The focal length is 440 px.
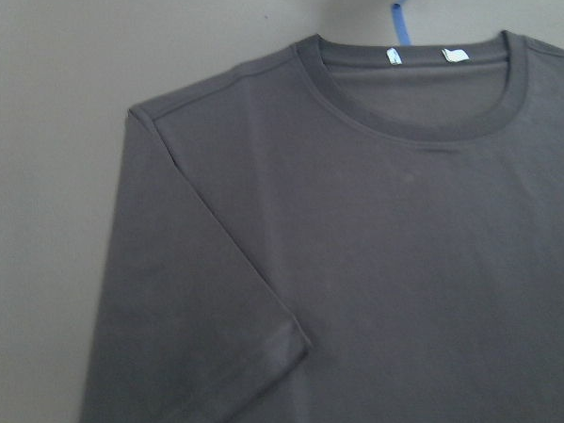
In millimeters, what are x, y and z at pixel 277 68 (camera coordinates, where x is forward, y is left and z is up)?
(346, 4, 113)

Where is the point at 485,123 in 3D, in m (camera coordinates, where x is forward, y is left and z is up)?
(0.343, -0.158, 0.068)

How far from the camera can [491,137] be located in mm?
338

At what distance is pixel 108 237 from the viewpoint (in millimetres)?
274

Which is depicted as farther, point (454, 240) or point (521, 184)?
point (521, 184)

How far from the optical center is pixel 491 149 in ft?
1.09

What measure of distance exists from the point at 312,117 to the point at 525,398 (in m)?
0.23

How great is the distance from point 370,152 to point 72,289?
218 mm

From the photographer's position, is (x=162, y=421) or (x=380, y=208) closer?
(x=162, y=421)

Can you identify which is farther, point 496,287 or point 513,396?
point 496,287

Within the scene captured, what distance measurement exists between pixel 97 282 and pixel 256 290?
0.10 m

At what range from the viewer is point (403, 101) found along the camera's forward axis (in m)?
0.34

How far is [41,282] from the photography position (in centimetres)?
25.8

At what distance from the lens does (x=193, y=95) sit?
1.076 feet

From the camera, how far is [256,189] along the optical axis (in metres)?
0.30

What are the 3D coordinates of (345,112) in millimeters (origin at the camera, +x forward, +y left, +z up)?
(334, -48, 75)

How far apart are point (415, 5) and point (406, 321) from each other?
0.936ft

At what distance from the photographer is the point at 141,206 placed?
0.934ft

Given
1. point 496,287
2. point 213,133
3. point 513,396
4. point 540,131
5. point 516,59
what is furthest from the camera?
point 516,59

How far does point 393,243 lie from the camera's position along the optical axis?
0.29 m

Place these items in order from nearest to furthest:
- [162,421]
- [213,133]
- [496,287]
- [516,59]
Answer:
[162,421] → [496,287] → [213,133] → [516,59]

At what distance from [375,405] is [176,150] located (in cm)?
20.6

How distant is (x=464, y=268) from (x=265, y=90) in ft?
0.63
